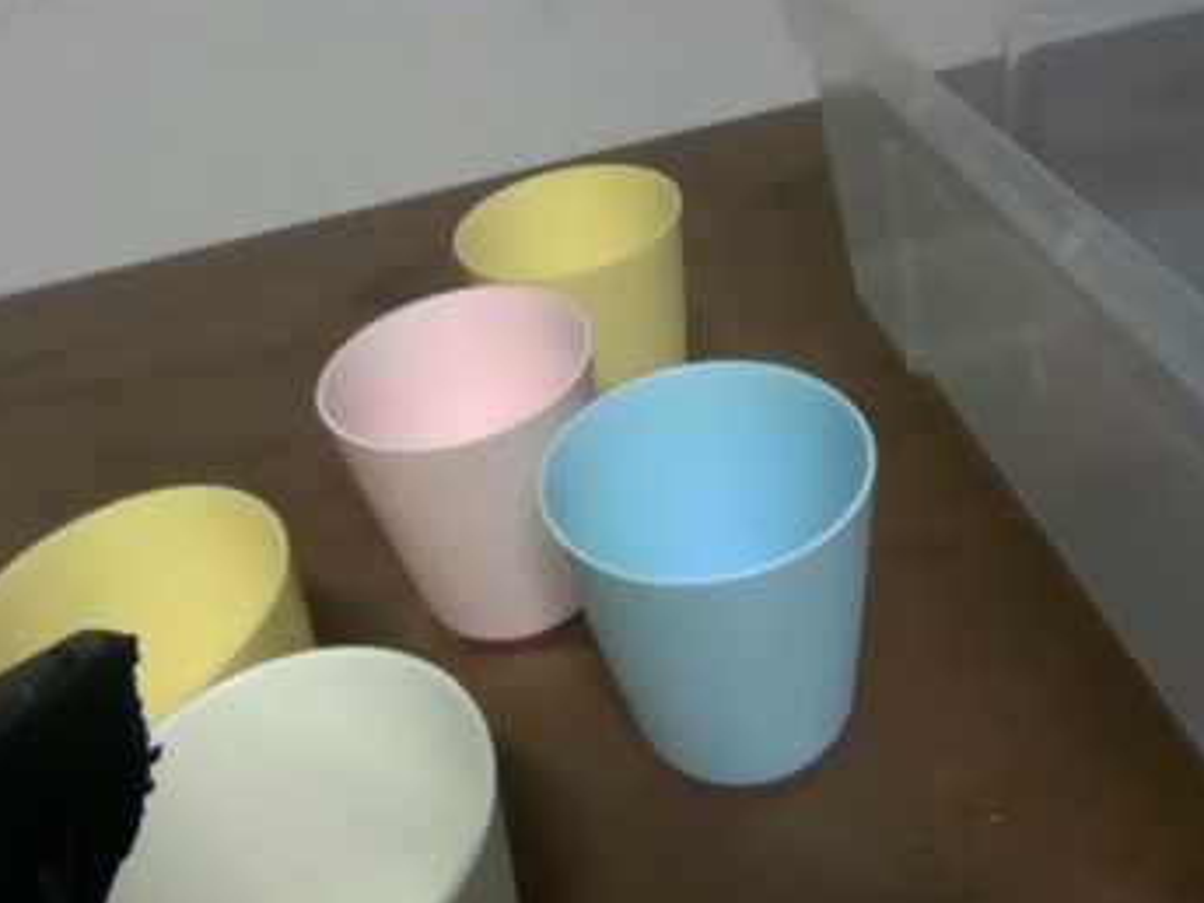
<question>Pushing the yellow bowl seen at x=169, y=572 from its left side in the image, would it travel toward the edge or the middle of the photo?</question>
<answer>the middle</answer>
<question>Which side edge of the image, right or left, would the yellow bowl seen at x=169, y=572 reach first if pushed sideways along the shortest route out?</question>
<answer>left</answer>
